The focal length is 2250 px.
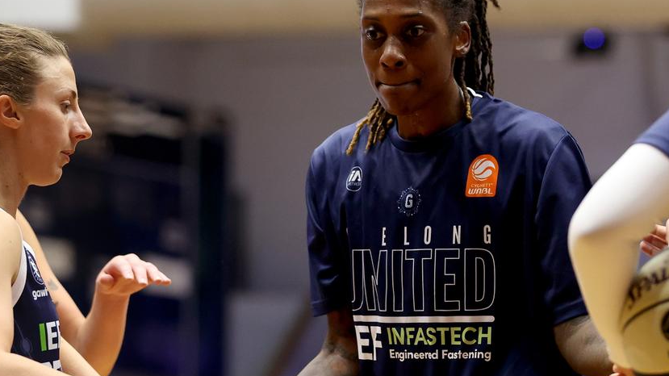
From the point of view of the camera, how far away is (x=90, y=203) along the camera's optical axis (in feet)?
54.4

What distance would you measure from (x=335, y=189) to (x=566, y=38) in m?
16.4

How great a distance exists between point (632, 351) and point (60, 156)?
5.58 feet

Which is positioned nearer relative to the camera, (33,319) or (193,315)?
(33,319)

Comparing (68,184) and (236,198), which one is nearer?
(68,184)

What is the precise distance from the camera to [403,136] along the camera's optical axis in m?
5.05

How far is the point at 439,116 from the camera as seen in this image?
16.3 ft

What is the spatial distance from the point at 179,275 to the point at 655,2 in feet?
21.7

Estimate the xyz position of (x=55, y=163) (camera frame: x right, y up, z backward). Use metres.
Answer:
(-0.59, 0.05, -4.77)

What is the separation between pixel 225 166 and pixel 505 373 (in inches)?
590

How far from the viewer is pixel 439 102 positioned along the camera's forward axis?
16.2ft

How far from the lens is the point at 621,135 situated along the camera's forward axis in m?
21.7

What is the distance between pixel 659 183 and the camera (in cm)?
318

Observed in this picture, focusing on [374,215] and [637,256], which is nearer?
[637,256]

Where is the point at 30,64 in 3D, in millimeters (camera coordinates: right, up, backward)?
(-642, 260, -4766)

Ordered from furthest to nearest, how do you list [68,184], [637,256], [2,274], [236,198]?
1. [236,198]
2. [68,184]
3. [2,274]
4. [637,256]

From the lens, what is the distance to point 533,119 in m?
4.89

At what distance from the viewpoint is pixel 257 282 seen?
23.0 metres

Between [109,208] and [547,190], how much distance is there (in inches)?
490

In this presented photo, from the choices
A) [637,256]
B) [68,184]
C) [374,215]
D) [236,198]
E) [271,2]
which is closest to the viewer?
[637,256]

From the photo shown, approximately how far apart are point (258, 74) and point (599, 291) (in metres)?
20.1

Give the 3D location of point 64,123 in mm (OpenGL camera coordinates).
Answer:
(-572, 136, -4793)

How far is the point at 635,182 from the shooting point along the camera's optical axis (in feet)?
10.4
